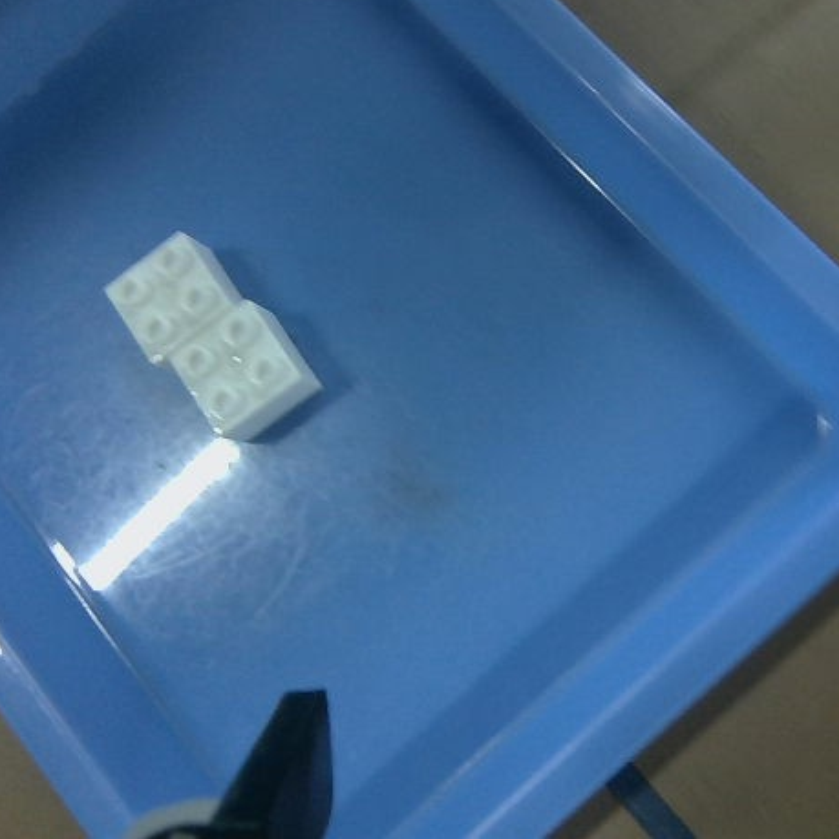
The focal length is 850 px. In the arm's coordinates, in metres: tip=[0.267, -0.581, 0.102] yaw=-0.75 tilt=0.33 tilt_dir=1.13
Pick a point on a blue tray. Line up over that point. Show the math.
Blue tray: at (616, 419)
Where the gripper would land: (597, 659)
Offset right in the picture: about 0.008 m
Offset up in the picture: about 0.073 m
Picture right, in the arm's axes = (cos(yaw), sin(yaw)) = (cos(-0.75), sin(-0.75)) = (0.732, -0.682)
Picture up, in the arm's axes = (-sin(yaw), cos(yaw)) = (0.682, 0.732)
Move = offset right * picture right + offset up * picture up = 0.008 * (0.732, -0.682) + 0.073 * (0.682, 0.732) = (0.056, 0.048) m
Target = tip + move = (0.267, -0.581) + (0.056, 0.048) = (0.323, -0.533) m
Distance to move = sqrt(0.056^2 + 0.048^2) = 0.074 m
Lined up already (within 0.02 m)? 0.074 >= 0.02, so no
